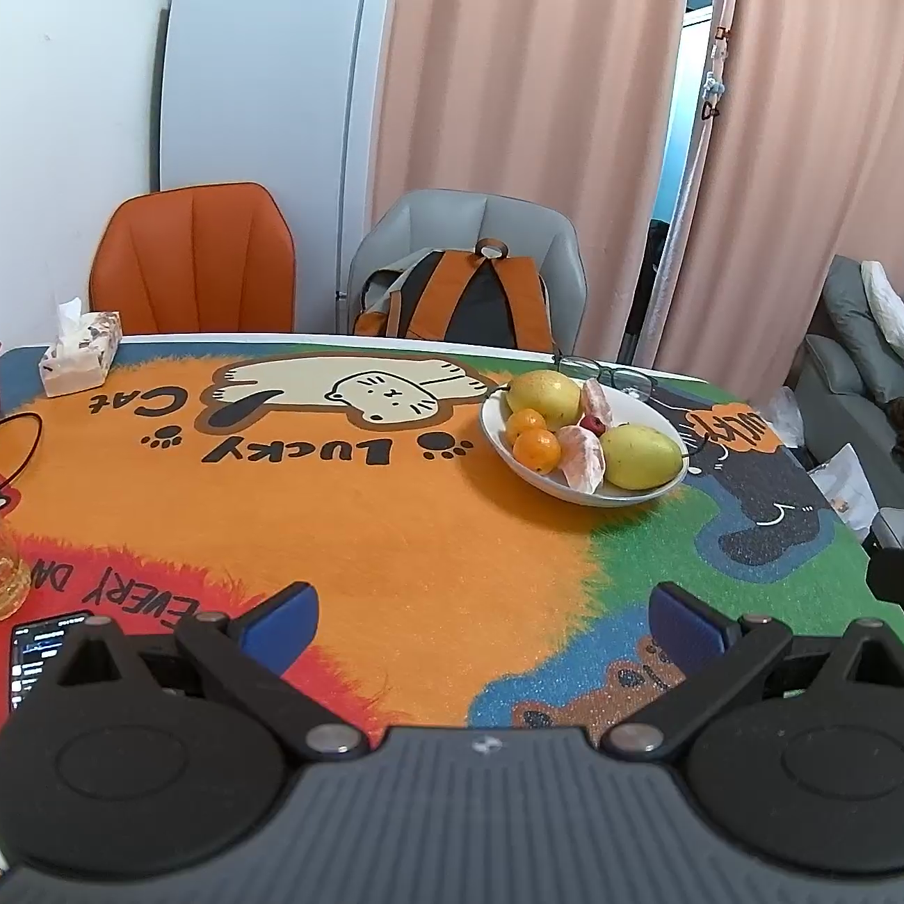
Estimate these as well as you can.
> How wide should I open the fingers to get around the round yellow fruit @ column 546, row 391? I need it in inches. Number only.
1.8
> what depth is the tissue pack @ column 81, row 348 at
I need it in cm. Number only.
46.7
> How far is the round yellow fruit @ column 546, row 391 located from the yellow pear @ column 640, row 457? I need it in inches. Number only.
4.6
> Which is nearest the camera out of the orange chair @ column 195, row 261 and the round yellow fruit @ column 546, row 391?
round yellow fruit
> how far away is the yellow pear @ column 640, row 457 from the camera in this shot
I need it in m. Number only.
0.437
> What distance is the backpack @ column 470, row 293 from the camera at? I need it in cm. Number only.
90.5
